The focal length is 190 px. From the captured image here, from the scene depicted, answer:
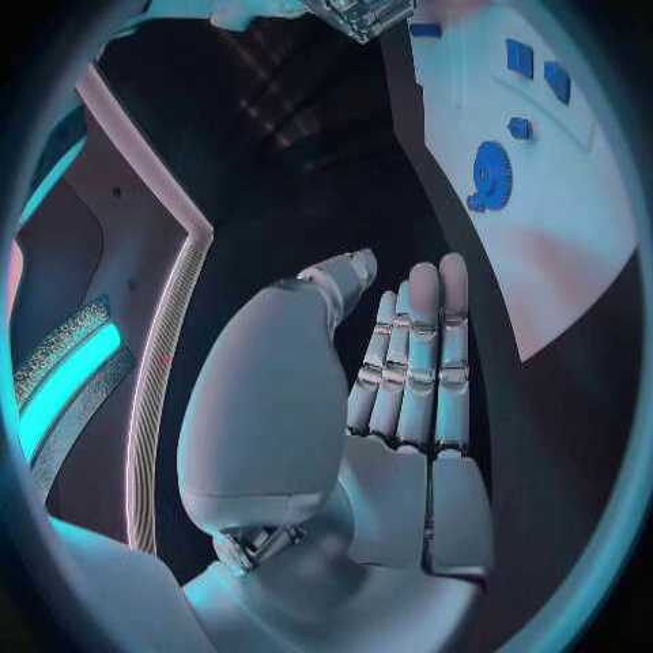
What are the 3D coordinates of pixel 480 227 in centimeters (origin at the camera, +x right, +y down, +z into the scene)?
(21.6, -11.3, 19.5)

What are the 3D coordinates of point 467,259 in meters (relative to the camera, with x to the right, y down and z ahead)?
(0.249, -0.099, 0.269)

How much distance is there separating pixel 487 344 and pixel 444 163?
271mm

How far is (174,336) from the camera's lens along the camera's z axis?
4.199 ft

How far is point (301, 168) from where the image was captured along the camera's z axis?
41.52 inches

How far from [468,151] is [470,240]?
117 mm

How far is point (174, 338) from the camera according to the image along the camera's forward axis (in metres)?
1.28

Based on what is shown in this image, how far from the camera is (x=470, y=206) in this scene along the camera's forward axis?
18.4cm

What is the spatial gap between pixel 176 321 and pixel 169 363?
0.988 ft

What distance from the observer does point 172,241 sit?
4.089 ft

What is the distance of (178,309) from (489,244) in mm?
1911

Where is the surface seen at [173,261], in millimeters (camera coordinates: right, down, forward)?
(-1390, -471, 1267)

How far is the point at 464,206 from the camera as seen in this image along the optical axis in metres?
0.23

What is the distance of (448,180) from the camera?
0.856 ft

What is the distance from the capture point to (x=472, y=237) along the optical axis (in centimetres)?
23.0

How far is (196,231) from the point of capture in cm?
144.1
